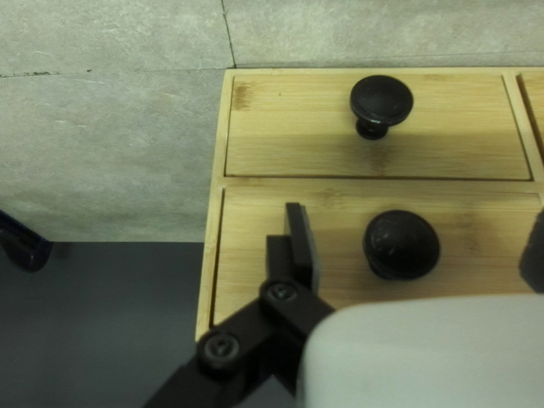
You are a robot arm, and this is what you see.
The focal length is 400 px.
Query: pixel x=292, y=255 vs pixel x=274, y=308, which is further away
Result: pixel x=292, y=255
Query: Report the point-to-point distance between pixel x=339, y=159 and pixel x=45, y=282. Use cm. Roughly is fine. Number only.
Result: 53
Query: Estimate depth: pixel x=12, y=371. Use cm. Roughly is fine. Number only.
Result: 52
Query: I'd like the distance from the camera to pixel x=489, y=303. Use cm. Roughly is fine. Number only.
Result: 8
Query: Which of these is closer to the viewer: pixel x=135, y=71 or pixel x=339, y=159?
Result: pixel x=339, y=159
